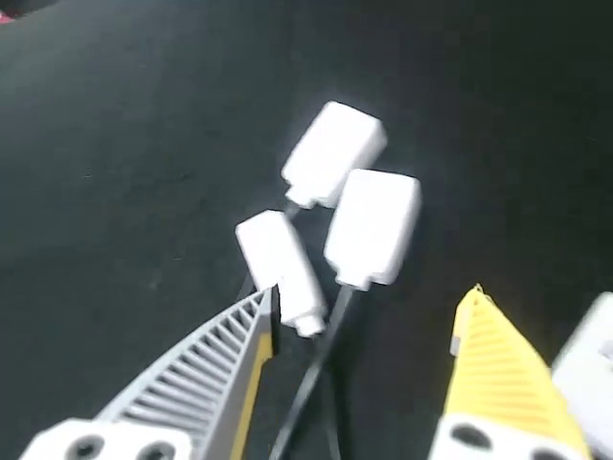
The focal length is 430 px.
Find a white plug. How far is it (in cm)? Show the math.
Pixel: (343, 139)
Edges: (297, 204), (364, 113)
Span in the image = √((364 − 297)² + (204 − 113)²) = 113 px
Actual span ≈ 5.9 cm
Depth = focal length × actual span / span in the image = 430 × 5.9 / 113 = 22.5 cm
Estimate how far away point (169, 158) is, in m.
0.289
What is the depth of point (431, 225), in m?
0.210
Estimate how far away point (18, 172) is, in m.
0.334
